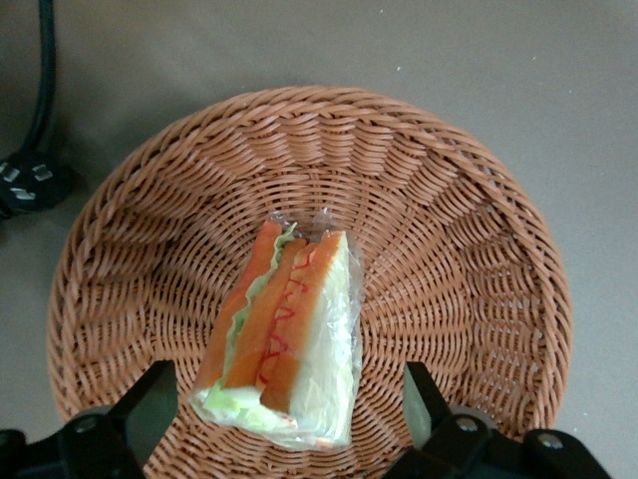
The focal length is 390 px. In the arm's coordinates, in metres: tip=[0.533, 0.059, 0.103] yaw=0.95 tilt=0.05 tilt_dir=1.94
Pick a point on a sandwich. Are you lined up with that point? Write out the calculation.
Sandwich: pixel (284, 334)
Where the gripper would land: (293, 368)
Error right in the image ≈ -0.003 m
Error up in the image ≈ 0.018 m
Image right, in the arm's axes = (cos(yaw), sin(yaw)) = (cos(0.95), sin(0.95)) = (0.582, 0.813)
Image up, in the arm's axes = (-sin(yaw), cos(yaw)) = (-0.813, 0.582)
Move = error right × image right + error up × image up = -0.003 × (0.582, 0.813) + 0.018 × (-0.813, 0.582) = (-0.016, 0.008) m
Goal = tip + move = (0.533, 0.059) + (-0.016, 0.008) = (0.517, 0.067) m
Length of the move = √((-0.016)² + 0.008²) = 0.018 m
Lined up (within 0.02 m)? 0.018 < 0.02, so yes
